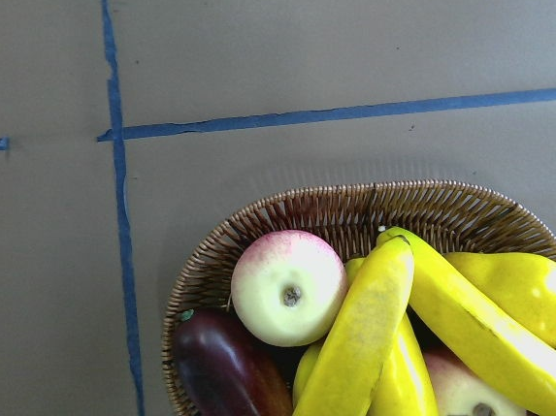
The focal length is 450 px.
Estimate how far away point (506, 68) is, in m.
0.373
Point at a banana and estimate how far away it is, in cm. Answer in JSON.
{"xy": [511, 360], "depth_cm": 27.1}
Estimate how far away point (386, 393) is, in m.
0.272
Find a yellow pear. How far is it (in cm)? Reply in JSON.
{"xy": [527, 284], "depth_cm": 29.7}
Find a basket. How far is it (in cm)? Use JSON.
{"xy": [458, 216], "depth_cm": 34.9}
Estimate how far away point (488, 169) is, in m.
0.372
